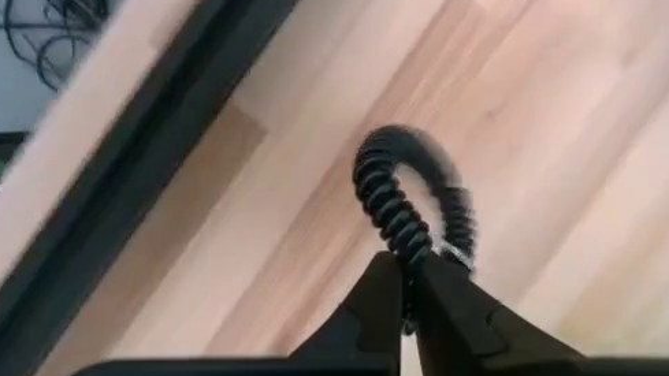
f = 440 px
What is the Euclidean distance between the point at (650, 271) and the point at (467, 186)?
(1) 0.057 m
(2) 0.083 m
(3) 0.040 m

2

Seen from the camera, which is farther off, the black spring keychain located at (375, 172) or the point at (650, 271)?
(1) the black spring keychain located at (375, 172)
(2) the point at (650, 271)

2

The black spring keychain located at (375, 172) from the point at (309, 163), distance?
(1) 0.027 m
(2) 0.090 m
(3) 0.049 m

1

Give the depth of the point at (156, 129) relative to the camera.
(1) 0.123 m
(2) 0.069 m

1

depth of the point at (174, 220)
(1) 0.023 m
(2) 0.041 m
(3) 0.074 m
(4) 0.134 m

4

